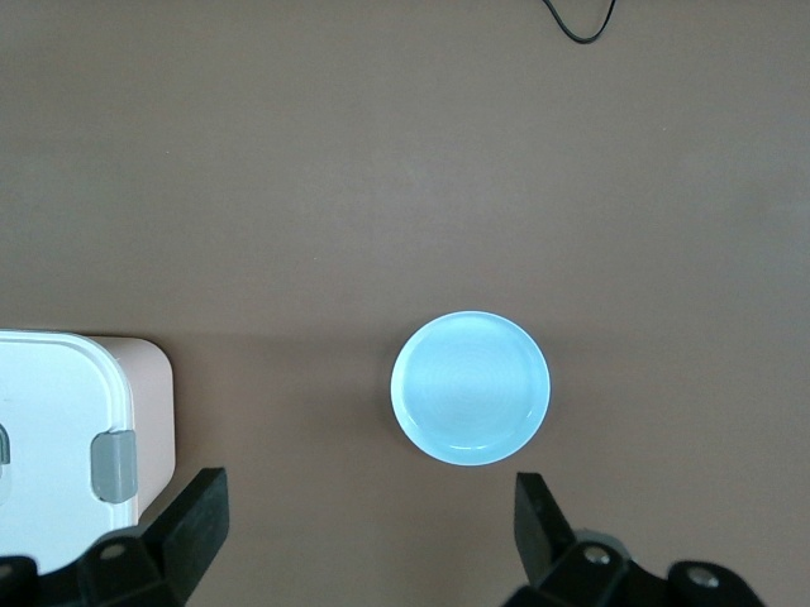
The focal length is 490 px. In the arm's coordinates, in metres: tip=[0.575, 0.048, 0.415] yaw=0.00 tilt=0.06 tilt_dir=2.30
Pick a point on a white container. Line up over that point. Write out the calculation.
White container: at (85, 401)
Where the gripper would land: (409, 329)
Error right in the picture ≈ -0.289 m
Error up in the picture ≈ -0.045 m
Picture right, in the arm's axes = (cos(yaw), sin(yaw)) = (cos(0.00), sin(0.00)) = (1.000, 0.000)
Picture up, in the arm's axes = (-sin(yaw), cos(yaw)) = (0.000, 1.000)
Move = error right × picture right + error up × picture up = -0.289 × (1.000, 0.000) + (-0.045) × (0.000, 1.000) = (-0.289, -0.045) m
New position = tip + move = (0.575, 0.048) + (-0.289, -0.045) = (0.286, 0.003) m
Distance to move = √((-0.289)² + (-0.045)²) = 0.292 m
Lined up before moving (within 0.02 m)? 0.292 ≥ 0.02, so no
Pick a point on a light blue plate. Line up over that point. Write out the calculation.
Light blue plate: at (471, 386)
Where the gripper would land: (409, 329)
Error right in the picture ≈ 0.073 m
Error up in the picture ≈ -0.068 m
Picture right, in the arm's axes = (cos(yaw), sin(yaw)) = (cos(0.00), sin(0.00)) = (1.000, 0.000)
Picture up, in the arm's axes = (-sin(yaw), cos(yaw)) = (0.000, 1.000)
Move = error right × picture right + error up × picture up = 0.073 × (1.000, 0.000) + (-0.068) × (0.000, 1.000) = (0.073, -0.068) m
New position = tip + move = (0.575, 0.048) + (0.073, -0.068) = (0.648, -0.020) m
Distance to move = √(0.073² + (-0.068)²) = 0.100 m
Lined up before moving (within 0.02 m)? 0.100 ≥ 0.02, so no
